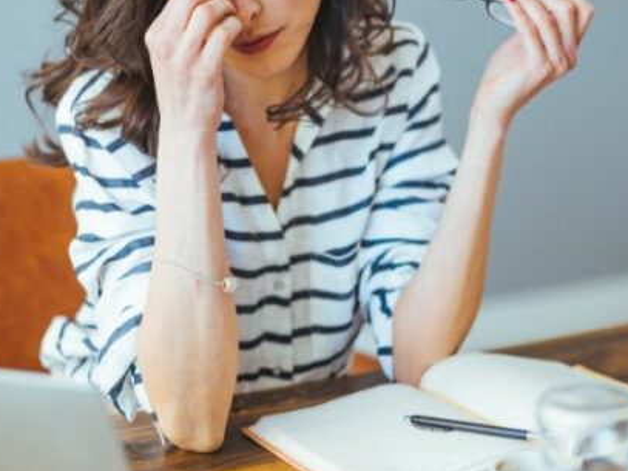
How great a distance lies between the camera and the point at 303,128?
1840mm

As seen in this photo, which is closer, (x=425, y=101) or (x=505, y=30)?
(x=425, y=101)

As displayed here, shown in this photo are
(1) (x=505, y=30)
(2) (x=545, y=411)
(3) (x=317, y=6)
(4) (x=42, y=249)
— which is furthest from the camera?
(1) (x=505, y=30)

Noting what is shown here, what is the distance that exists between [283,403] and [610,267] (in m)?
2.52

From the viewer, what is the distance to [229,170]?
177 cm

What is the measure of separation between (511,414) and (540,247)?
96.0 inches

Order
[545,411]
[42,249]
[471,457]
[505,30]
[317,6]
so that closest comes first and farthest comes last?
1. [545,411]
2. [471,457]
3. [317,6]
4. [42,249]
5. [505,30]

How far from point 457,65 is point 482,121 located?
187cm

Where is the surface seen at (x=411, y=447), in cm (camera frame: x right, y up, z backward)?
(9, -19, -140)

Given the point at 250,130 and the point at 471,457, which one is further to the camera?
the point at 250,130

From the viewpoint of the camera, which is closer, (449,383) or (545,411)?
(545,411)

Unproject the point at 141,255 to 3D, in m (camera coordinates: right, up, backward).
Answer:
(-0.18, -0.02, -1.65)

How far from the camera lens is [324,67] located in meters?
1.86

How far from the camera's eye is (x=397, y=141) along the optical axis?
1901 mm

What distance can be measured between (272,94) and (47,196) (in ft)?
1.40

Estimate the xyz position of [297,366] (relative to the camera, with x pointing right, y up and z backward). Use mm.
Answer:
(-20, -157, -1859)

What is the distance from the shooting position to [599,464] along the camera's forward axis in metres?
1.11

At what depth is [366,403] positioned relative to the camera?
1537mm

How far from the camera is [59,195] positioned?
6.94ft

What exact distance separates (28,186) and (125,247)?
1.54ft

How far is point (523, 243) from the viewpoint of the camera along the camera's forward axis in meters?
3.81

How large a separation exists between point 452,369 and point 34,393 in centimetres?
59

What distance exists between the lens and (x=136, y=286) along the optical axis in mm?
1633
